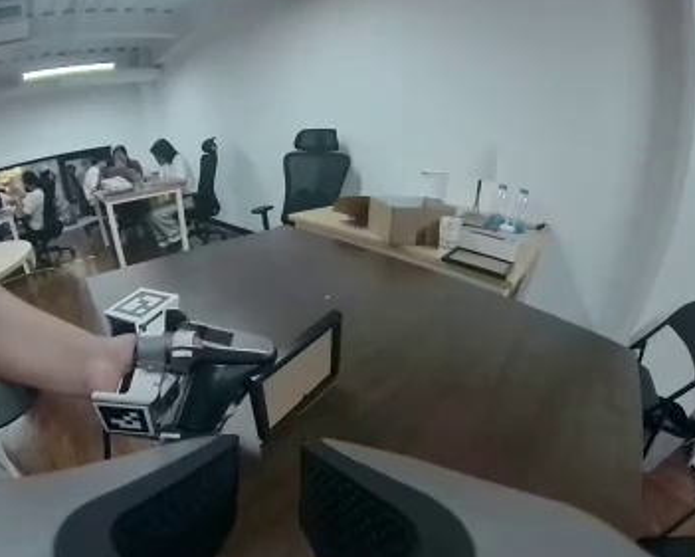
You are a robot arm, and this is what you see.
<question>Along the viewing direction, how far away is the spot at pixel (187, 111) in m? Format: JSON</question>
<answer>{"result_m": 3.05}</answer>
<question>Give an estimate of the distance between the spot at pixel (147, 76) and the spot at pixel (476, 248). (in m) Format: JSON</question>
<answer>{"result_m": 4.85}</answer>
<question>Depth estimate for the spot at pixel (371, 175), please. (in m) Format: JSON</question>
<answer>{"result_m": 1.96}</answer>
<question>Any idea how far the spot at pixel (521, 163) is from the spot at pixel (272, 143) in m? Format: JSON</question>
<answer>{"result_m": 1.87}</answer>
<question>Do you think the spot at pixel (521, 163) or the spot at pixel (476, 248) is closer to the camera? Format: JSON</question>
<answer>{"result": "spot at pixel (476, 248)"}</answer>
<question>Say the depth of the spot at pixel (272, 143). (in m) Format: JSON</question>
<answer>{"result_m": 2.40}</answer>
